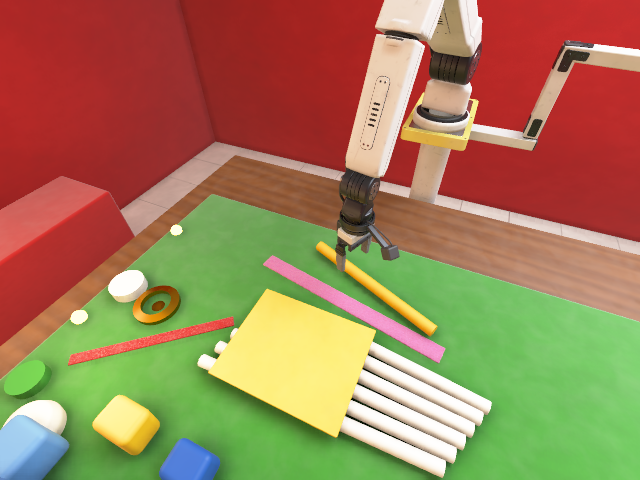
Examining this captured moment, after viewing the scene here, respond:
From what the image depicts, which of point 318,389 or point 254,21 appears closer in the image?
point 318,389

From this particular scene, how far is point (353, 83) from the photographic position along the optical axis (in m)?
2.03

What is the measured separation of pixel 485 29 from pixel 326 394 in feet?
6.02

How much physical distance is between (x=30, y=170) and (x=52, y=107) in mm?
345

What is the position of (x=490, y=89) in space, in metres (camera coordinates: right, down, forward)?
(0.919, -0.811, 1.744)

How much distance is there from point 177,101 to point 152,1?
0.59 meters

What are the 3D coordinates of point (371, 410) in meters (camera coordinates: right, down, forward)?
(0.093, 0.307, 0.582)

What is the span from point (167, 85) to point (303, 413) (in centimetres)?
241.8

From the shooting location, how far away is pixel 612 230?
6.409 feet

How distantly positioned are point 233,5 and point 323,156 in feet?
3.62

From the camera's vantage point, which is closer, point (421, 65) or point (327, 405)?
point (327, 405)

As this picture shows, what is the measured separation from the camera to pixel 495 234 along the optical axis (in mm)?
964

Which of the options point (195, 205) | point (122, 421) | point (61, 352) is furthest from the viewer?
point (195, 205)

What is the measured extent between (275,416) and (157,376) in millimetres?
257

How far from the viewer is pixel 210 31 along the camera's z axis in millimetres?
2207

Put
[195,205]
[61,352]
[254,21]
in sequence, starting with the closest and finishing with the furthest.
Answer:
[61,352], [195,205], [254,21]

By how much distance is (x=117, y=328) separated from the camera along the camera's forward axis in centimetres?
73.0

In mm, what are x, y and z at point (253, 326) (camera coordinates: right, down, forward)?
(-143, 186, 695)

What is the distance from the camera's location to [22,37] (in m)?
1.49

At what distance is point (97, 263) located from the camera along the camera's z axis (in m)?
1.48

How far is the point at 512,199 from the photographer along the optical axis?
208.7 centimetres

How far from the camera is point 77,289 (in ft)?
2.75

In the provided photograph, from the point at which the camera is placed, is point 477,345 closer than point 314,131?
Yes
